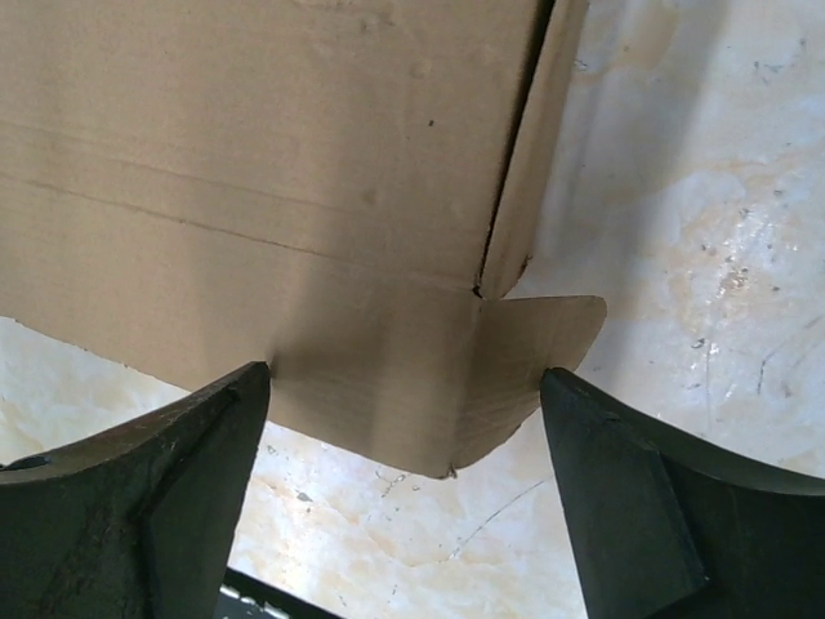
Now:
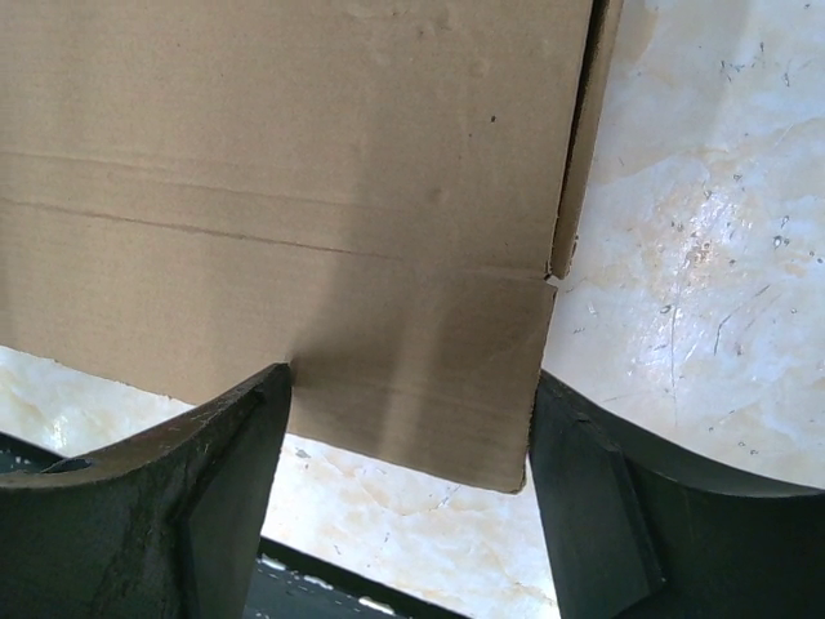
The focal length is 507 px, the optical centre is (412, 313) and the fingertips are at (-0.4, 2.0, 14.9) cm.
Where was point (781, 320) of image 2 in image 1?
out of view
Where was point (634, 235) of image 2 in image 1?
[659, 260]
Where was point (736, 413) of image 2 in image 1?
[786, 462]
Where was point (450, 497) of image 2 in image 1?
[461, 548]
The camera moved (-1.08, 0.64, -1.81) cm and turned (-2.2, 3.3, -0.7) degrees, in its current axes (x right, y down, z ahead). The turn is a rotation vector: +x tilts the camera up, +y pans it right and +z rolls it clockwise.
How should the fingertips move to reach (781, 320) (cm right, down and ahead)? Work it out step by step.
Match in image 1: out of view, so can't triangulate
Depth ≈ 18.2 cm
Right of the camera ≈ 13.5 cm
Down from the camera ≈ 0.3 cm
Offset = (right, down, depth) - fingertips = (13.5, 0.3, 18.2) - (-0.4, 2.0, 14.9) = (13.9, -1.7, 3.3) cm
Between the fingers? no
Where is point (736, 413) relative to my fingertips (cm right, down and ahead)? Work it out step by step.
Match in image 1: (786, 462)
Lens distortion: small
Without the rotation = (786, 462) rotated by (2.2, -3.3, 0.7) degrees = (738, 440)
Shift in y = 440 - 413 = 27 px
Pixels from centre = 440 - 313 = 127 px
Depth = (focal length * move down - pixels from centre * move ahead) / shift = (507 * 0.64 - 127 * (-1.81)) / 27 = (324.48 - (-229.87)) / 27 = 554.35 / 27 = 20.5 cm
Right of the camera ≈ 13.3 cm
Down from the camera ≈ 4.1 cm
Offset = (right, down, depth) - fingertips = (13.3, 4.1, 20.5) - (-0.4, 2.0, 14.9) = (13.7, 2.1, 5.6) cm
Between the fingers? no
